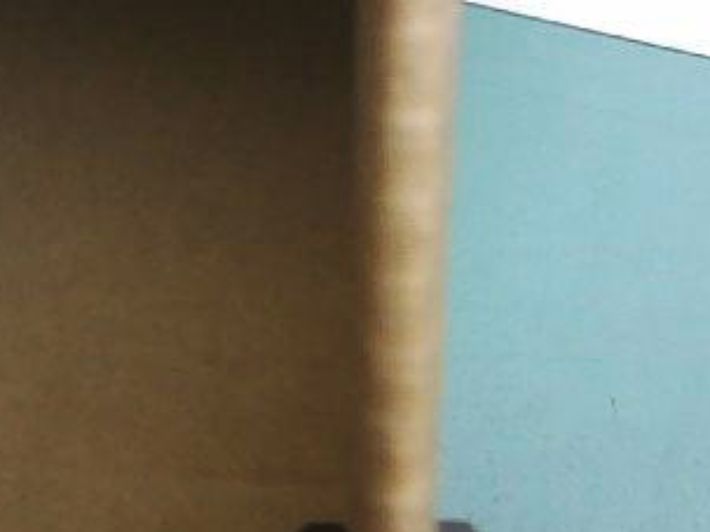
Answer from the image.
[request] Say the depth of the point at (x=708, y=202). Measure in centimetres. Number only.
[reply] 56.9
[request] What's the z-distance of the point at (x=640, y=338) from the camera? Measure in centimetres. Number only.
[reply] 52.6
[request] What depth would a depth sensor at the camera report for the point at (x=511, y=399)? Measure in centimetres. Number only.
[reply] 50.9
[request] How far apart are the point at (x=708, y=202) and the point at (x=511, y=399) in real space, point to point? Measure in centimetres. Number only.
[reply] 15.1
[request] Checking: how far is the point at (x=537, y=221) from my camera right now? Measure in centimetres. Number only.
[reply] 56.3
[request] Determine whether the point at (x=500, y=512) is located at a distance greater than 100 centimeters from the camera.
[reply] no
